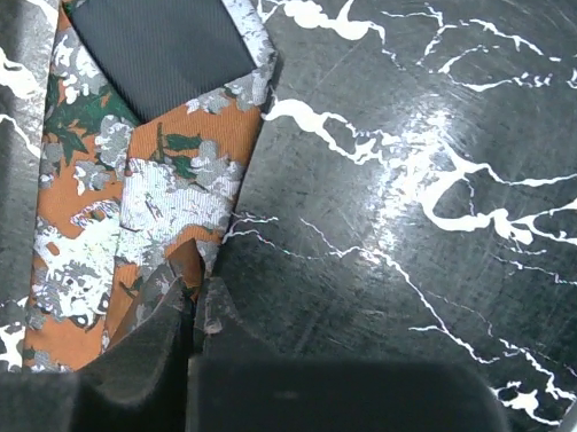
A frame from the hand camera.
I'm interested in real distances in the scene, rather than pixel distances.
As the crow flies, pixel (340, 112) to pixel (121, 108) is 0.077 m.
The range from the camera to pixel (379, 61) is 0.176 m.
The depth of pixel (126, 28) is 0.167 m.
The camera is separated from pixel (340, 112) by 0.179 m.
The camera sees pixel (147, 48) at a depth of 0.168 m.
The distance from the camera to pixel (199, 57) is 0.168 m.
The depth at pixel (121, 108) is 0.171 m.
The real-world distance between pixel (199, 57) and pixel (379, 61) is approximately 0.061 m.
